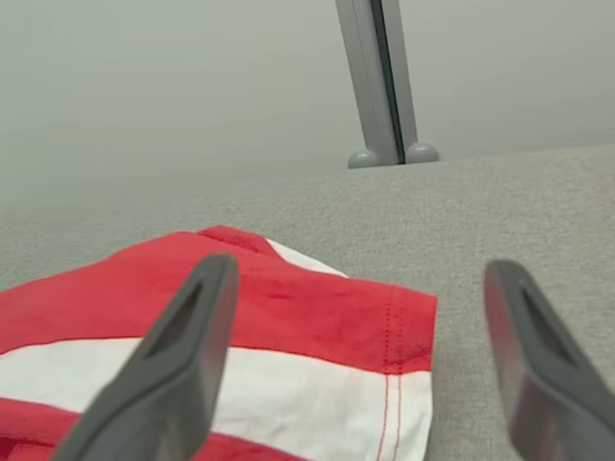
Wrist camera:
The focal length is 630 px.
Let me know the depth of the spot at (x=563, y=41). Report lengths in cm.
around 63.8 cm
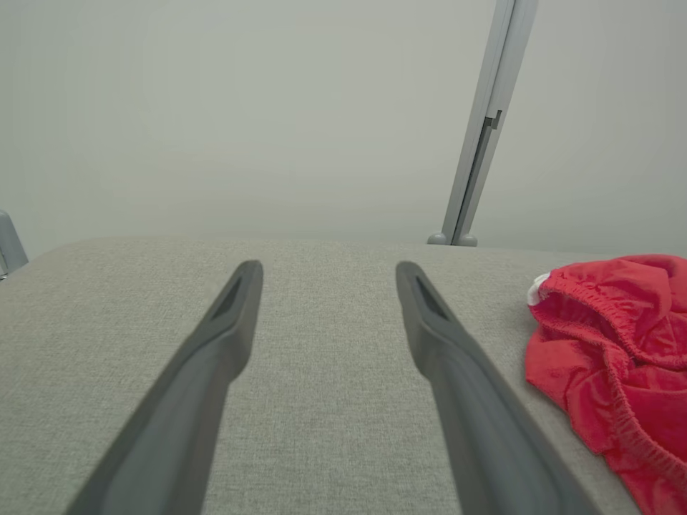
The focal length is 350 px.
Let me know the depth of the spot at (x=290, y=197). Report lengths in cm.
around 73.4 cm
